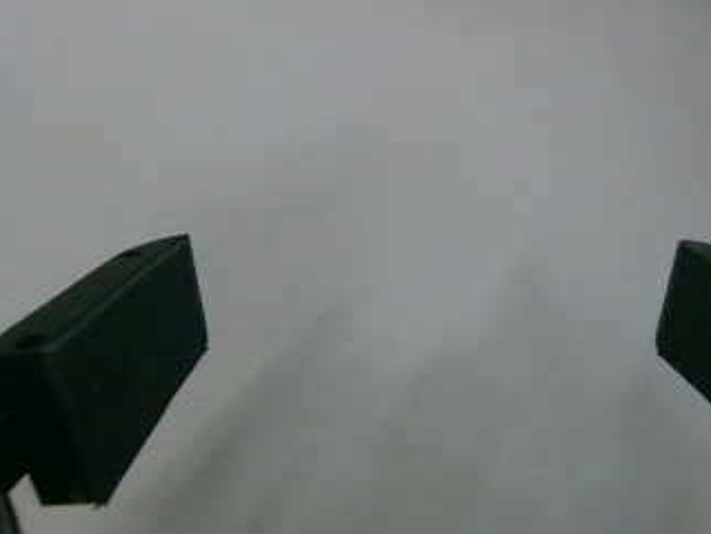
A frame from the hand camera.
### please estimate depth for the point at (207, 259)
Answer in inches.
5.6 inches

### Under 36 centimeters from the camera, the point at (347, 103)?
yep

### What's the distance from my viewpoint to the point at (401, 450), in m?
0.115 meters

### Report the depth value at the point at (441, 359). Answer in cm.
12.6 centimeters

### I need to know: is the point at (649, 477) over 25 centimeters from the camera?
nope

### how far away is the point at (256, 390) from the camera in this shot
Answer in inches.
4.9 inches

